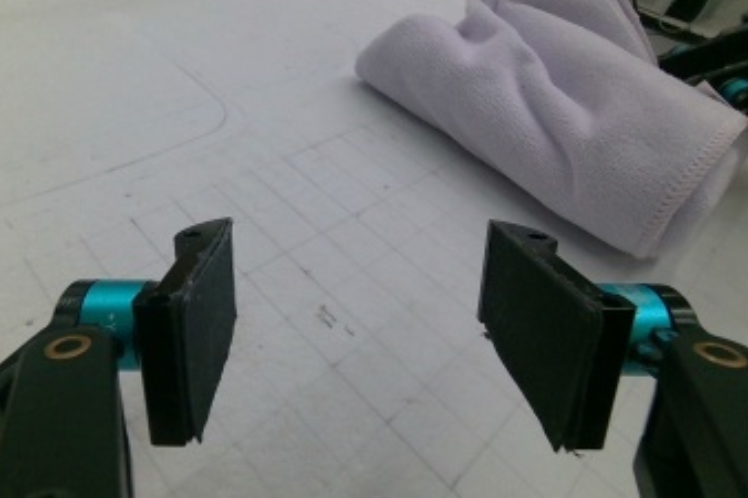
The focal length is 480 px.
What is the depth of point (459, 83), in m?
0.242
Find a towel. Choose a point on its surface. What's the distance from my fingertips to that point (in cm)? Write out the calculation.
Where the fingertips would meet: pixel (353, 264), depth ≈ 11.4 cm
Towel: pixel (534, 80), depth ≈ 23.0 cm
Ahead = object depth − fingertip depth = 23.0 − 11.4 = 11.6 cm
Right of the fingertips ≈ 9.7 cm
Down from the fingertips ≈ -8.0 cm
Total distance = √(ahead² + right² + down²) = √(11.6² + 9.7² + (-8.0)²) = 17.1 cm
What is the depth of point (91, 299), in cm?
7.6
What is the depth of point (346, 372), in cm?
15.6
